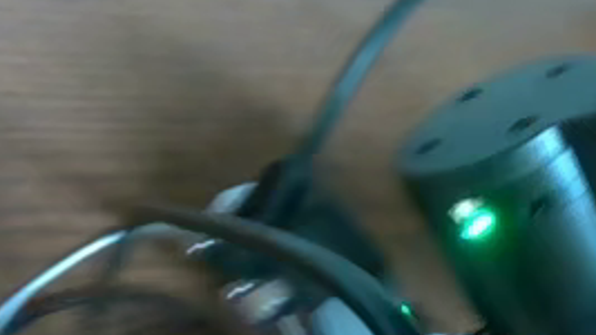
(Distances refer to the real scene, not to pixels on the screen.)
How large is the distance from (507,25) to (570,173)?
1.635ft

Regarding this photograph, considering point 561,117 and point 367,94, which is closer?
point 561,117

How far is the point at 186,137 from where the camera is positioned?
1.341 ft

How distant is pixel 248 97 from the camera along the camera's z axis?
1.449 ft

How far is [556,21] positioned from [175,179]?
43.4cm

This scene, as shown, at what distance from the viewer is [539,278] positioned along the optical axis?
6.23 inches

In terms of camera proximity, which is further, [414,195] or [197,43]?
[197,43]

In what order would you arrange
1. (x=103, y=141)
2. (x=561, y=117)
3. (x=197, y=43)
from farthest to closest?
(x=197, y=43) > (x=103, y=141) > (x=561, y=117)

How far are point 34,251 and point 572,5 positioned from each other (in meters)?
0.56

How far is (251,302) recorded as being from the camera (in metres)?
0.24

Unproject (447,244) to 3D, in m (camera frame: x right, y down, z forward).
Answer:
(0.034, 0.018, 0.165)

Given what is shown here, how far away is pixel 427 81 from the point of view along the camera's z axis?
1.725 feet

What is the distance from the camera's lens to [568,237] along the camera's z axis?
0.15m

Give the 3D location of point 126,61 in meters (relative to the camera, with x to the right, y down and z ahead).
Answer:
(-0.089, -0.058, 0.415)

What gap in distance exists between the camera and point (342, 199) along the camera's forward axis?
437 millimetres

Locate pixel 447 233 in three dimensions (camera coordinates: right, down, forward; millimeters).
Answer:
(34, 15, 163)

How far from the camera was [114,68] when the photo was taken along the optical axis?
41.0 cm

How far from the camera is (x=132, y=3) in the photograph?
436 millimetres

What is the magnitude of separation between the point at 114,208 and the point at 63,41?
9.6 cm

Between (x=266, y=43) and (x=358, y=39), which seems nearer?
(x=266, y=43)

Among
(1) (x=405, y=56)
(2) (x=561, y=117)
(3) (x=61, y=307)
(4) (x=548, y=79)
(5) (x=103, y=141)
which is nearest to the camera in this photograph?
(2) (x=561, y=117)

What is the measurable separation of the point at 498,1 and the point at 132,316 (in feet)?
1.42
